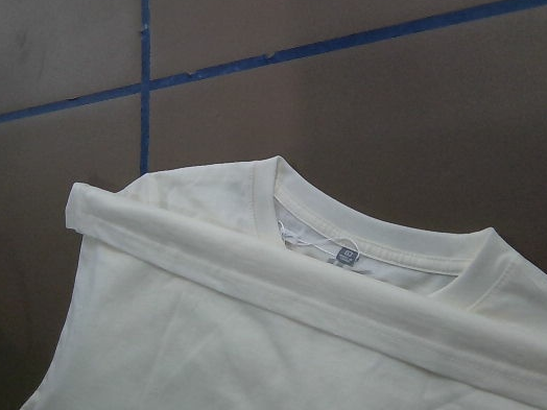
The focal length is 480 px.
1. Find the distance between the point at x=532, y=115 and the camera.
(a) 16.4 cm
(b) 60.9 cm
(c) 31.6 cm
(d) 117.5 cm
c
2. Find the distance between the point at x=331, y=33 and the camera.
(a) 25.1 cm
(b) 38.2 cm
b
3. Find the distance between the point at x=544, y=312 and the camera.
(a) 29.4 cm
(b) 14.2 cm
a
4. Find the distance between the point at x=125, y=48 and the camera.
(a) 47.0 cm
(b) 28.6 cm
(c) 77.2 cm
a
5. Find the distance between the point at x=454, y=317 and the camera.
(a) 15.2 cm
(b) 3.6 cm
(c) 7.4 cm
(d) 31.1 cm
d
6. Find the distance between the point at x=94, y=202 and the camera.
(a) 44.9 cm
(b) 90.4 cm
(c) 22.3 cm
a
